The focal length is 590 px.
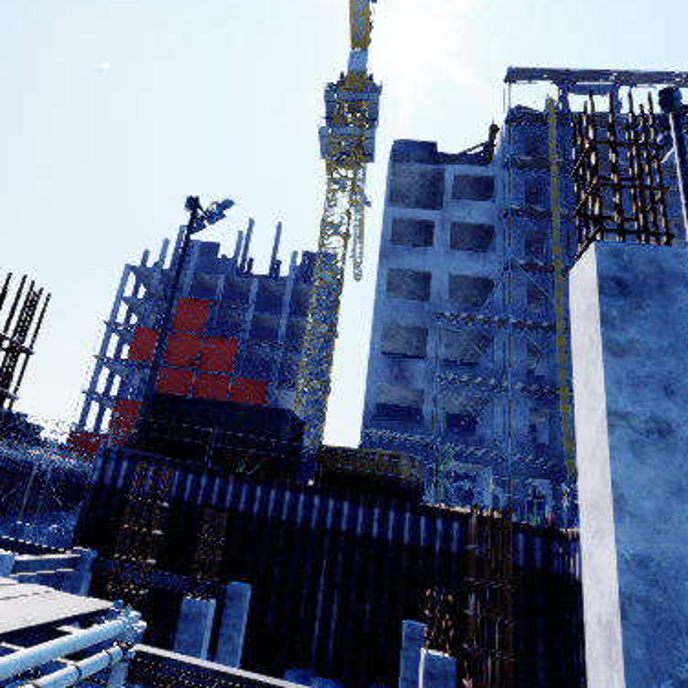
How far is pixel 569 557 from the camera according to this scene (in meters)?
19.9

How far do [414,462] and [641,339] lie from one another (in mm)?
19136

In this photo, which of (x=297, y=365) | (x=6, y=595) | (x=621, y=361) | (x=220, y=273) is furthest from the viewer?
(x=220, y=273)

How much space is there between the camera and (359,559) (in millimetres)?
20567

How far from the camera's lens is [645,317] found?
440cm

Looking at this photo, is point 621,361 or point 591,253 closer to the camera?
point 621,361

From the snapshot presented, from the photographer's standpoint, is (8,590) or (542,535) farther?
(542,535)

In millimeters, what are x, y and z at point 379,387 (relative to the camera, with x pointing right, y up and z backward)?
(2143, -2643, -41564)

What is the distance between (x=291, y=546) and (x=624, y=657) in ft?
58.6

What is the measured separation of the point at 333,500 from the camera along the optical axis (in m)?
21.1

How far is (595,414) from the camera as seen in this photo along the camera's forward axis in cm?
441

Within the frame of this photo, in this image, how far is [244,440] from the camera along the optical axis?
74.9 ft

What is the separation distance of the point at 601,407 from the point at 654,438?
329mm

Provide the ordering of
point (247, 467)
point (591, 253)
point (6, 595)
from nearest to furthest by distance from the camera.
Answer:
point (6, 595) < point (591, 253) < point (247, 467)

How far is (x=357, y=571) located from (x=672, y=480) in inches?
694

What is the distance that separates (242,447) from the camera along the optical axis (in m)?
22.8

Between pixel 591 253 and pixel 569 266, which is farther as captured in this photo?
pixel 569 266

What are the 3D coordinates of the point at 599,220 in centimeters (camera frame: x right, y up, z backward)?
(191, 98, -471)

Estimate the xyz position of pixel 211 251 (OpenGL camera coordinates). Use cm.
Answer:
(-1810, 1261, -7669)

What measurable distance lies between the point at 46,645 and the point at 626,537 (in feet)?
10.7

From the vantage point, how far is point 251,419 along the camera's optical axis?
23038 millimetres

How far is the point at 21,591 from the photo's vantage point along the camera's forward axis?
2952mm

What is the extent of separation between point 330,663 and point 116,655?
18.6 meters
